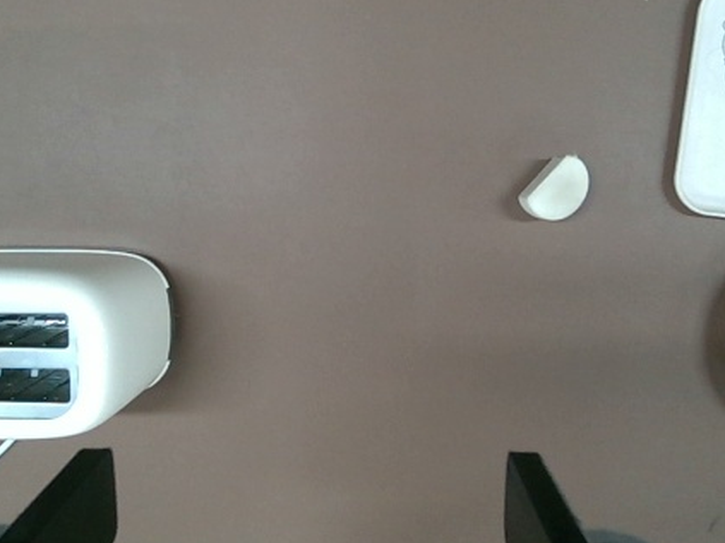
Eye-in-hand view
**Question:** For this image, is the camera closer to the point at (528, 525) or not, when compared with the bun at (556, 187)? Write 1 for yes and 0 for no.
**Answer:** 1

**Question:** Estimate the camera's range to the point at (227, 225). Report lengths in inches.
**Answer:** Somewhere near 25.1 in.

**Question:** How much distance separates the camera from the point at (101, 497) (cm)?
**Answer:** Somewhere near 14.5 cm.

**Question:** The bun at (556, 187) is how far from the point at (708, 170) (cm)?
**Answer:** roughly 15.7 cm

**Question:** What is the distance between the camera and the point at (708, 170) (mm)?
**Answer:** The camera is 626 mm from the point at (708, 170).

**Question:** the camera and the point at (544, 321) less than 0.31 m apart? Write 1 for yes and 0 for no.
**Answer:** 0

